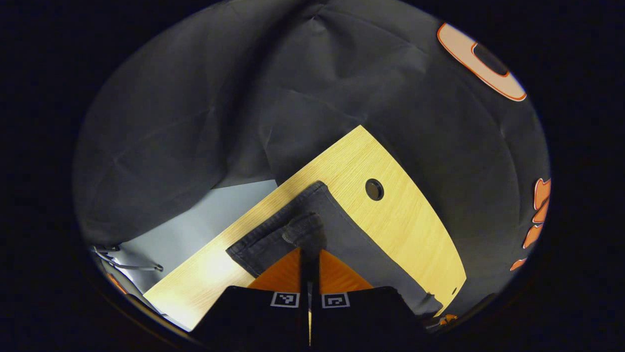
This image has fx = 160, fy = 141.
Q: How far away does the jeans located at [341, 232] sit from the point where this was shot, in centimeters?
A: ~25.1 centimeters
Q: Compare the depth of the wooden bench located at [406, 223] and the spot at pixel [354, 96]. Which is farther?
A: the spot at pixel [354, 96]
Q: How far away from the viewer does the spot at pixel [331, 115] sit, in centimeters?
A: ~50.8 centimeters
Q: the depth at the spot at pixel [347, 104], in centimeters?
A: ~44.7 centimeters
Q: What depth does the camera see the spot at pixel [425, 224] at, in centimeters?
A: ~34.4 centimeters
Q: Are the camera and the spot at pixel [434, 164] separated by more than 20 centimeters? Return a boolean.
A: true
